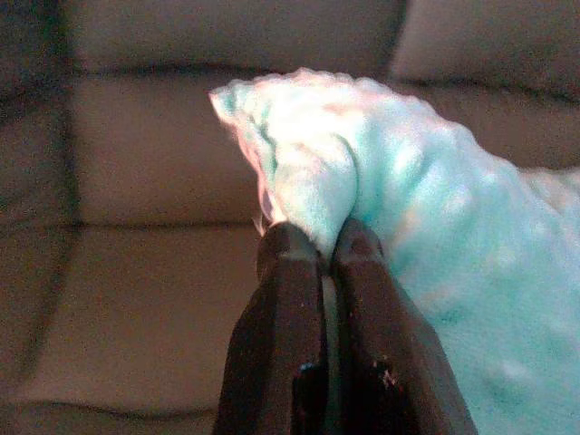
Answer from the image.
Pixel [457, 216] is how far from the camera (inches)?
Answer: About 4 inches.
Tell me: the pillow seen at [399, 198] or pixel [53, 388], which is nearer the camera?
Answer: The pillow seen at [399, 198].
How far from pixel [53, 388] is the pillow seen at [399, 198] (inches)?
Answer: About 18 inches.
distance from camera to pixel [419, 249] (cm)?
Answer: About 11 centimetres.
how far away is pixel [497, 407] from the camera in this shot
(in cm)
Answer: About 9 centimetres.
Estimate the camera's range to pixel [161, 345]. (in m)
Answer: About 0.45 metres.
